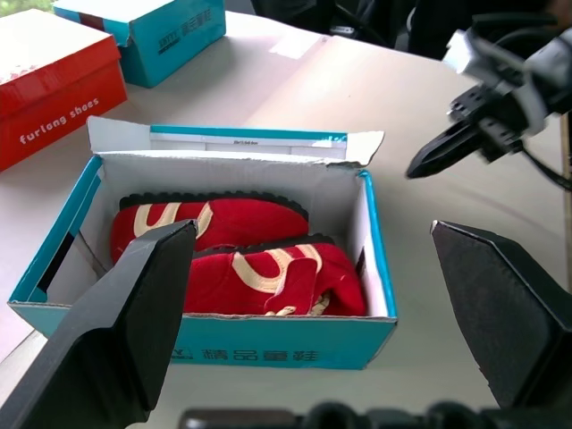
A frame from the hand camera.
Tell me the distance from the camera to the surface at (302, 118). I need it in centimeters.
The camera is 48 cm from the surface at (302, 118).
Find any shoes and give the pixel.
(234, 254)
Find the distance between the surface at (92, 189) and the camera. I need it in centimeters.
About 27 cm from the camera.
